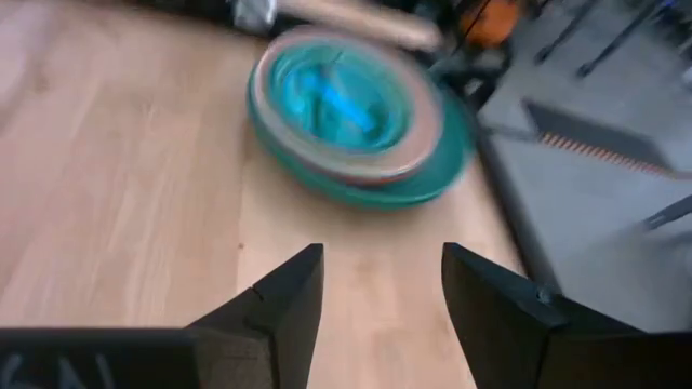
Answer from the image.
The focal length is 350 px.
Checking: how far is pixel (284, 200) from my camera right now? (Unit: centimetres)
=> 33.1
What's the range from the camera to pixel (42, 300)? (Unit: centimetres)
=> 22.2
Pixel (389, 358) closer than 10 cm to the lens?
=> No.
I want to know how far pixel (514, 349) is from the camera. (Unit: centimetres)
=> 6.8
